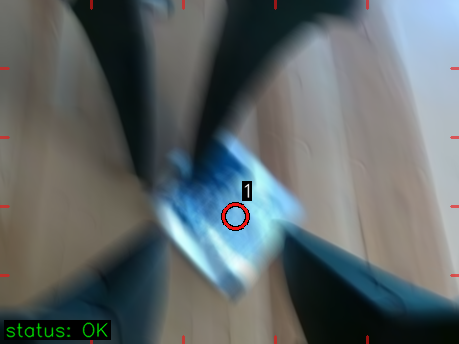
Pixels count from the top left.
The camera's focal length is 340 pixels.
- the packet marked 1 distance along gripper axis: 2.8 cm.
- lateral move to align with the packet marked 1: Right: 0.6 cm.
